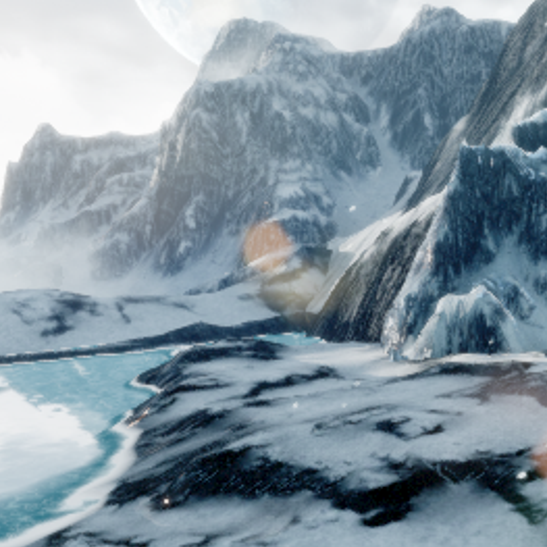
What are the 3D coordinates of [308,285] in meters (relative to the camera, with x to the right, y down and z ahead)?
(2.61, 0.92, 44.60)

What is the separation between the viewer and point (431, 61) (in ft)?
239

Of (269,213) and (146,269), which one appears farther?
(146,269)

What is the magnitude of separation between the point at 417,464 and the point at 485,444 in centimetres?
110

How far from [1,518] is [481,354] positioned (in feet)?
42.5

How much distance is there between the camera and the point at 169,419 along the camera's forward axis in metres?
15.6

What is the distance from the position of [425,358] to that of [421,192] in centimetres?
2563

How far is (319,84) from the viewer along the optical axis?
76.0 meters

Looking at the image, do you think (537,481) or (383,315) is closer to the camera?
(537,481)

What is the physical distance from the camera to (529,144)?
101 feet

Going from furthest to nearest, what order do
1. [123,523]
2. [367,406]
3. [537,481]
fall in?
[367,406]
[123,523]
[537,481]

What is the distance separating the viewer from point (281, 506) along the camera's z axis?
841 centimetres

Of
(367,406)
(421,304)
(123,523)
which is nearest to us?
(123,523)

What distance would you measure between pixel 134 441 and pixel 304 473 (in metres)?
6.21

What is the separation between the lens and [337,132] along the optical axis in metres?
69.0

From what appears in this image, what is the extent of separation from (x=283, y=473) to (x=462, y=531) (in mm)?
2968

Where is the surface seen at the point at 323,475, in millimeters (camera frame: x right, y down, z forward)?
(705, 2750, 8855)

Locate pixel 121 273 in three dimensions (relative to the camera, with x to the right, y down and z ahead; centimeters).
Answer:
(-1362, 30, 6669)

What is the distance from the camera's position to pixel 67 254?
73519mm

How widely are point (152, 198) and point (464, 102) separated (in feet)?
110

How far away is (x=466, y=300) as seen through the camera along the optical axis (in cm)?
2015

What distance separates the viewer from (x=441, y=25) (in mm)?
75158

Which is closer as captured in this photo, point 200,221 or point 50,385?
point 50,385
